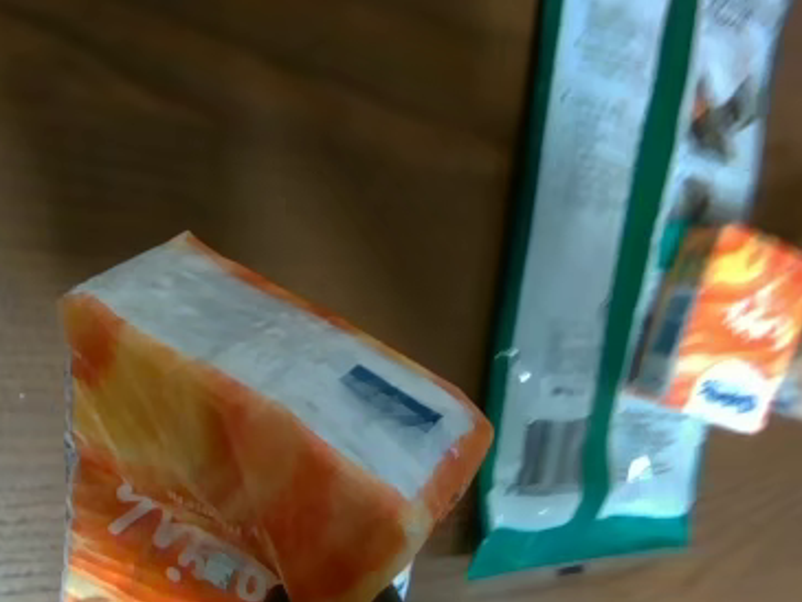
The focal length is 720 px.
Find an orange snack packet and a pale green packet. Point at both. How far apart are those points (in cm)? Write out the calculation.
Orange snack packet: pixel (739, 288), depth ≈ 27.8 cm
Pale green packet: pixel (642, 157), depth ≈ 27.4 cm
Gap across the image ≈ 6.4 cm
Depth gap = 27.8 - 27.4 = 0.4 cm
Straight-line distance = sqrt(gap across the image^2 + depth gap^2) = sqrt(6.4^2 + 0.4^2) = 6.4 cm
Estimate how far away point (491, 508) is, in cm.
27.0
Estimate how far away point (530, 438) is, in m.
0.272
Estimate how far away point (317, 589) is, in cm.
8.1
